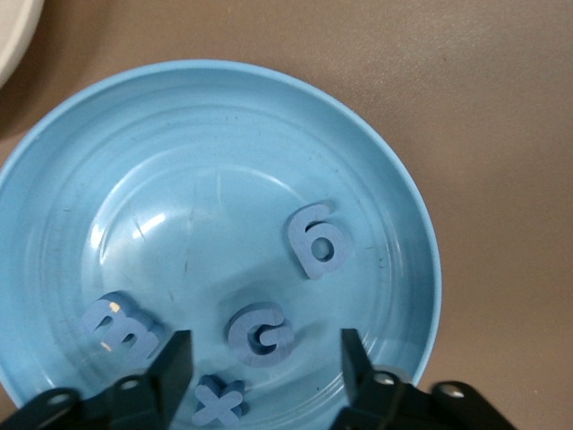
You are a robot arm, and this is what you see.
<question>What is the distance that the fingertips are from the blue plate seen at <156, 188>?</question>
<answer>about 89 millimetres</answer>
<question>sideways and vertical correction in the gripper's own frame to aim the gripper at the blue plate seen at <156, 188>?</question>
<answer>left 50 millimetres and up 73 millimetres</answer>
